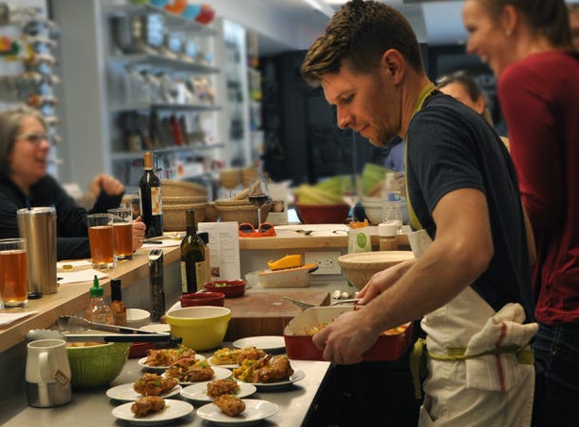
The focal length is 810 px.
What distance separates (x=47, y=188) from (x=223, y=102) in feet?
20.2

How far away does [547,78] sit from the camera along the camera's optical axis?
1.49 meters

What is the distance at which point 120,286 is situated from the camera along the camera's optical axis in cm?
214

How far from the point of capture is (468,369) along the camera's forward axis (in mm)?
1725

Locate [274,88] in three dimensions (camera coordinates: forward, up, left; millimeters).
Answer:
(12433, 1917, 224)

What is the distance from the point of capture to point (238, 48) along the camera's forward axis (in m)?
10.6

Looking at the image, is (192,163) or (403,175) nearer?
(403,175)

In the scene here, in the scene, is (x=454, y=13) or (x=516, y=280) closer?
(x=516, y=280)

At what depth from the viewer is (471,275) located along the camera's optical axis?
1.41 m

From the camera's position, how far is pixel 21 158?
150 inches

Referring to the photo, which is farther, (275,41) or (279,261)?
(275,41)

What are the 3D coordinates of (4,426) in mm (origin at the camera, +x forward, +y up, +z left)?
(1625, -426, 570)

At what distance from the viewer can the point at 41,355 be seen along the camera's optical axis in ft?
5.62

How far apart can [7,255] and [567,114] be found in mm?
1289

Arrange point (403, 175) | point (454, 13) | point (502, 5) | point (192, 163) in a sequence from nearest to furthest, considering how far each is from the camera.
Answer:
point (502, 5) → point (454, 13) → point (403, 175) → point (192, 163)

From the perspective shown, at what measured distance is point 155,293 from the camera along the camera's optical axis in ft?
7.96

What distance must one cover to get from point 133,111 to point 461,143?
6.30 m

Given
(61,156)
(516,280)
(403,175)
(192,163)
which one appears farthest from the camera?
(192,163)

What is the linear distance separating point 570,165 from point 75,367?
1.15m

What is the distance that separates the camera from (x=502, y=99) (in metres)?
1.52

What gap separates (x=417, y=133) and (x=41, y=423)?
0.94 metres

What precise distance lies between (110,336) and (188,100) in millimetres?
6907

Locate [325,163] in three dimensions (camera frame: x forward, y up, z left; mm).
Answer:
(3721, 229, -166)
